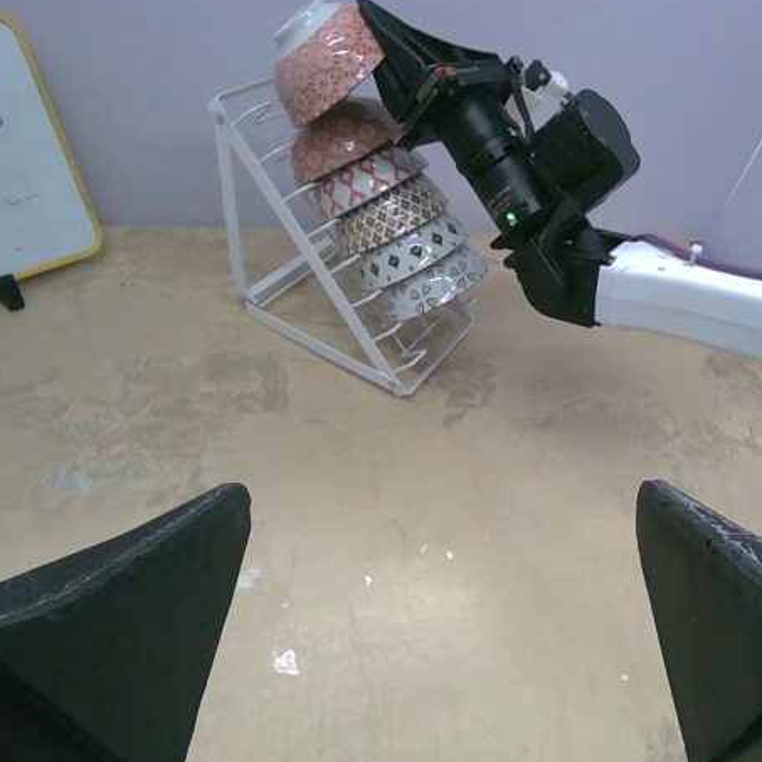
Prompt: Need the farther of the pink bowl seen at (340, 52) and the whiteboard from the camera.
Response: The whiteboard.

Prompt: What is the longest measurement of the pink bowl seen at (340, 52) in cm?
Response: 9 centimeters.

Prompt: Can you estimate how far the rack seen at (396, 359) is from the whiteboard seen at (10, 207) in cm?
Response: 37 centimeters.

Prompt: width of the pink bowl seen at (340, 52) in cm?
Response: 5 centimeters.

